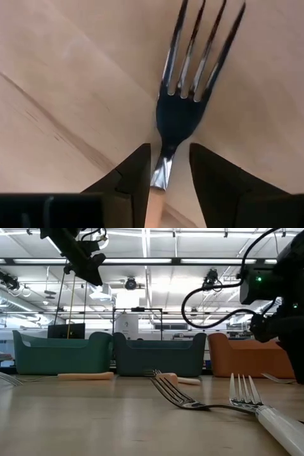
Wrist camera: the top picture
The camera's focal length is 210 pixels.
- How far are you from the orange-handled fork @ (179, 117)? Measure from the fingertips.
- 2.1 cm.
